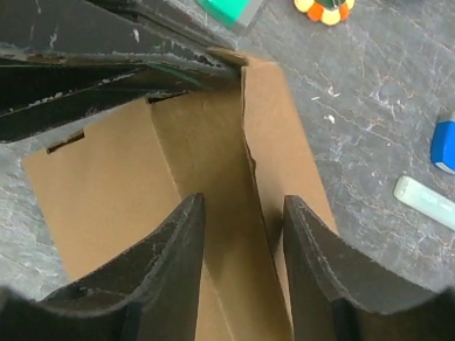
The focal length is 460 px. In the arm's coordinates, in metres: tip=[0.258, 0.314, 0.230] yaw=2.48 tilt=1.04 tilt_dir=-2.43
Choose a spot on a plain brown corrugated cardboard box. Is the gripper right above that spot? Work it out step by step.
Plain brown corrugated cardboard box: at (232, 146)
Where the gripper would land: (236, 206)
Offset right in the image ≈ -0.001 m
Offset up in the image ≈ 0.021 m
Image right, in the arm's axes = (cos(yaw), sin(yaw)) = (cos(2.48), sin(2.48)) = (-0.789, 0.614)
Image up, in the arm's axes = (-sin(yaw), cos(yaw)) = (-0.614, -0.789)
Move = offset right × image right + offset up × image up = -0.001 × (-0.789, 0.614) + 0.021 × (-0.614, -0.789) = (-0.012, -0.017) m
Goal = tip + move = (0.258, 0.314) + (-0.012, -0.017) = (0.246, 0.297) m
Distance to move = √((-0.012)² + (-0.017)²) = 0.021 m
Lined up (within 0.02 m)? 0.021 ≥ 0.02, so no
